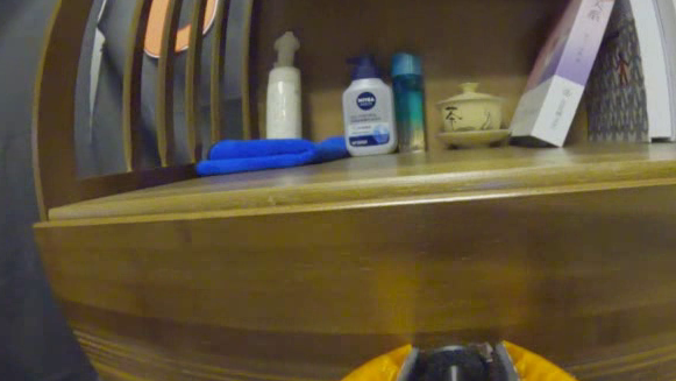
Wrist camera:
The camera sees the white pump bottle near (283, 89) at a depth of 469 mm.
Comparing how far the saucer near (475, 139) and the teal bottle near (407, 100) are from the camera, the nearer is the saucer.
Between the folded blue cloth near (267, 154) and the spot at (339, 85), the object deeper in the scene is the spot at (339, 85).
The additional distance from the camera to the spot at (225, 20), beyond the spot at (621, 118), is 133 mm.
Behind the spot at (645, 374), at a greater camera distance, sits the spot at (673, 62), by 111 mm.
